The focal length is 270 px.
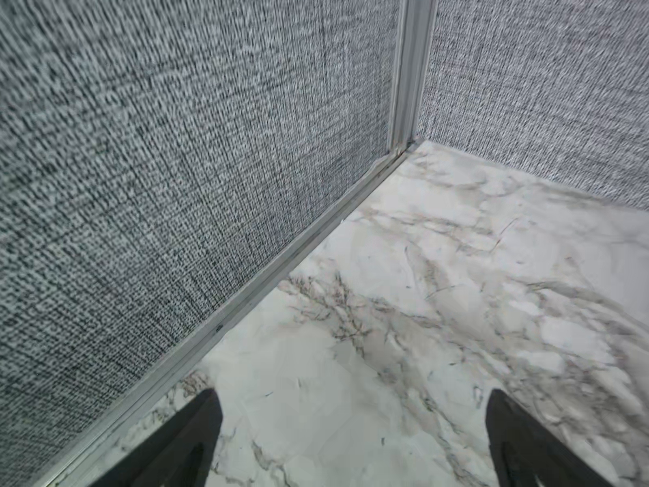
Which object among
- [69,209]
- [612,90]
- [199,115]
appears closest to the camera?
[69,209]

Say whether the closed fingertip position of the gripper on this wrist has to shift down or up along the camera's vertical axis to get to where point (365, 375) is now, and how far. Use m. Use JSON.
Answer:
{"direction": "down", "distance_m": 0.053}

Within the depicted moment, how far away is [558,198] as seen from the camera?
35.1 centimetres

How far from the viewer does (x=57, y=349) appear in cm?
22.9

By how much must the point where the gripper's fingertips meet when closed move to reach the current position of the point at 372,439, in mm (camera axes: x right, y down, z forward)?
(29, 84, 106)

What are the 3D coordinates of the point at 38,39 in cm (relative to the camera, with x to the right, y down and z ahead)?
(-15.2, -10.3, 16.6)

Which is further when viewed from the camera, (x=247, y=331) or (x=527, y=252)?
(x=527, y=252)

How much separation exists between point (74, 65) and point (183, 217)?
11.8cm

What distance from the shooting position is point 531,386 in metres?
0.21

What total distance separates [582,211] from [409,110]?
0.30 metres

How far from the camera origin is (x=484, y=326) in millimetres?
246

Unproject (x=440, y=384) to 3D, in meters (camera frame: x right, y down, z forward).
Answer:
(0.098, 0.110, 0.217)

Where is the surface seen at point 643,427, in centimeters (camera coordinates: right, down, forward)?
(24.4, 13.1, 18.1)

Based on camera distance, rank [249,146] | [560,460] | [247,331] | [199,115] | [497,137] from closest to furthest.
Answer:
[560,460], [199,115], [247,331], [249,146], [497,137]

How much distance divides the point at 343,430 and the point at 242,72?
29.5cm

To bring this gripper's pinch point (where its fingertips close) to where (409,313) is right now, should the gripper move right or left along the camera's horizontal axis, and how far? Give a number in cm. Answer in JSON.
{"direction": "right", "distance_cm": 7.7}

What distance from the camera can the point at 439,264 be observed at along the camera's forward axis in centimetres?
29.6

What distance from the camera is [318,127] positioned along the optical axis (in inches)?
14.24

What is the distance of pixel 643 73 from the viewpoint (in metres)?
0.30

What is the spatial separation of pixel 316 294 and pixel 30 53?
0.788 ft

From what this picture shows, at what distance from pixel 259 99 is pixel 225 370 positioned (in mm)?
240

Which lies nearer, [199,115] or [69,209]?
[69,209]

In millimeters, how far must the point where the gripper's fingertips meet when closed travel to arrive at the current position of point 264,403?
157

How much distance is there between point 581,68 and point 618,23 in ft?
0.15

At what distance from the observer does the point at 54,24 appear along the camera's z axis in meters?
0.17

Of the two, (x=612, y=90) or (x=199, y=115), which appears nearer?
(x=199, y=115)

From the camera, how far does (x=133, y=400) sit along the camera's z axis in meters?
0.26
